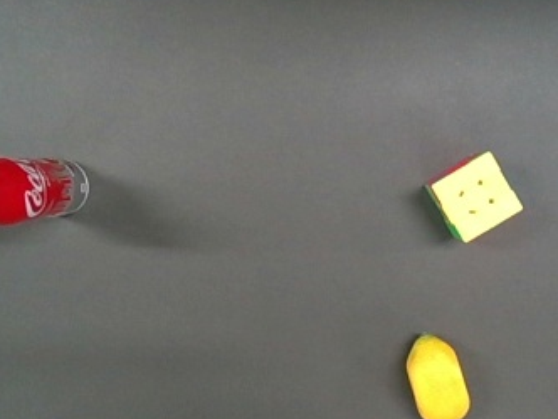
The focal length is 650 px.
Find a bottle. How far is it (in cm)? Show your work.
Pixel: (2, 189)
Opposite edges: (1, 157), (1, 224)
Span in the image = 224 − 157 = 67 px
Real span ≈ 4.9 cm
Distance = focal length × real span / span in the image = 650 × 4.9 / 67 = 47.5 cm
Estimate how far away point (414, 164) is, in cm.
58.3
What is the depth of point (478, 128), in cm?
57.8
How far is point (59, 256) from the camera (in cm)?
59.5
